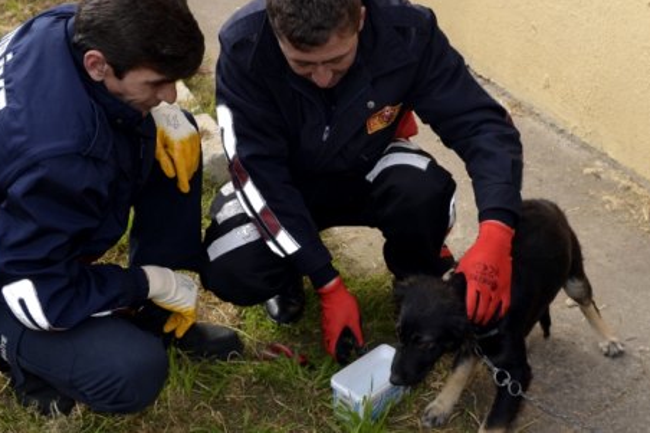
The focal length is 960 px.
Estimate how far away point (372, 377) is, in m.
2.816
